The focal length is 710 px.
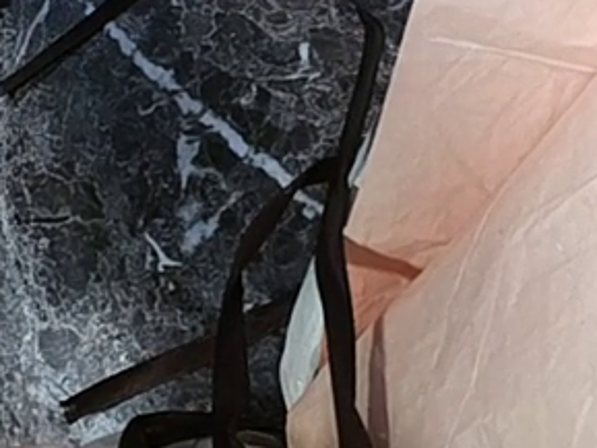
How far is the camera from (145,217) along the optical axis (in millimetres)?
244

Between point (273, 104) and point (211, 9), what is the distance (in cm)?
5.1

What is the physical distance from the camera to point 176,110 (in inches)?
9.97

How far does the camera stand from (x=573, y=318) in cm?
8.9

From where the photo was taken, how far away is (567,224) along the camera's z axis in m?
0.096

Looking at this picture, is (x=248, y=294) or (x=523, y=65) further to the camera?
(x=248, y=294)

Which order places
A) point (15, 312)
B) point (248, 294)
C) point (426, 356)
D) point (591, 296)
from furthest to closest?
point (15, 312) > point (248, 294) > point (426, 356) > point (591, 296)

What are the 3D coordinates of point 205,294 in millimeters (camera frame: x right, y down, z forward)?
(-30, 23, 230)

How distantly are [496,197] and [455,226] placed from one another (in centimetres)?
2.7

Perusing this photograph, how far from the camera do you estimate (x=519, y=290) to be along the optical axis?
0.100 metres

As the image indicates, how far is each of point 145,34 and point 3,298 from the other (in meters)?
0.118

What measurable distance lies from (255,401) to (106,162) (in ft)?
0.346

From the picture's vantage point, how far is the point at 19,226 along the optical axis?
0.259 metres

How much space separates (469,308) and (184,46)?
0.186m

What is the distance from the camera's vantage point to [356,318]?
0.157 m

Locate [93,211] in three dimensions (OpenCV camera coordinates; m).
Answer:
(-0.075, -0.004, 0.251)

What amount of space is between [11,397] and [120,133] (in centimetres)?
10.8

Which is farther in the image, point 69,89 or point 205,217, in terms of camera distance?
point 69,89

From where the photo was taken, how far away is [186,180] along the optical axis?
0.244 metres

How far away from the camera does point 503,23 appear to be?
4.78 inches

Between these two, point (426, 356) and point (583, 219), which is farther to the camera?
point (426, 356)

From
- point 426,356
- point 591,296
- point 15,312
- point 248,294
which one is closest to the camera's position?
point 591,296

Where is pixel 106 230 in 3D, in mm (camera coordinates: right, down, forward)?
(-69, 3, 248)
